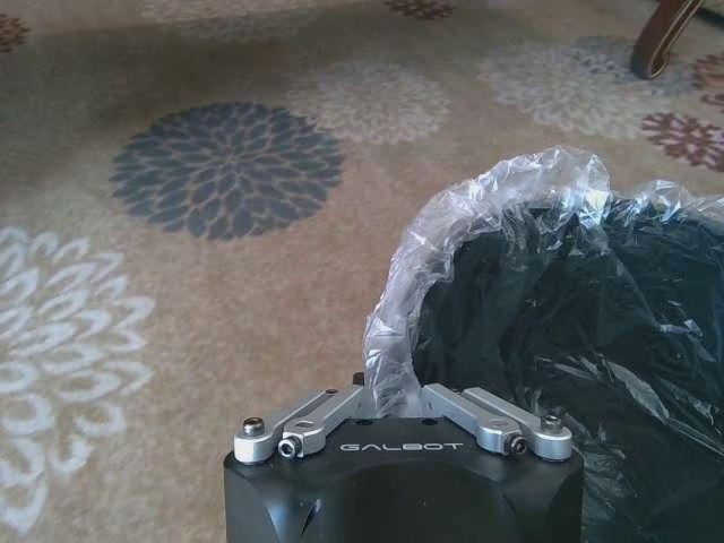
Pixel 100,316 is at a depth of 54.1 centimeters.
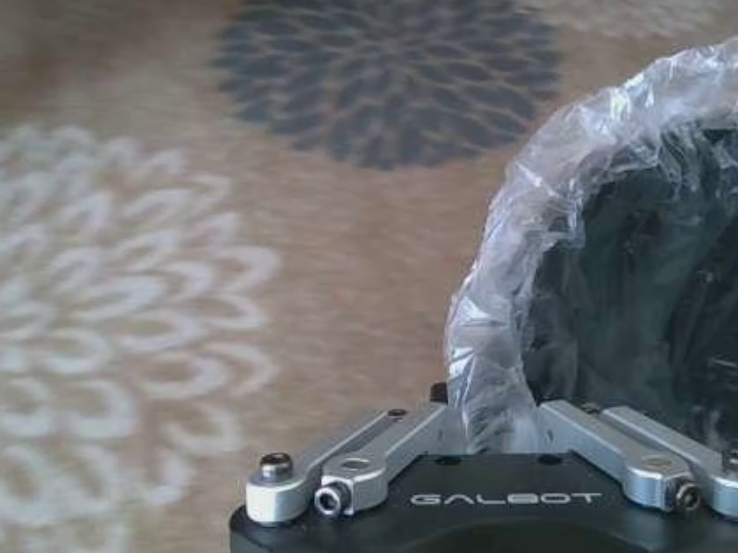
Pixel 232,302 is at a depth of 55.5 centimeters.
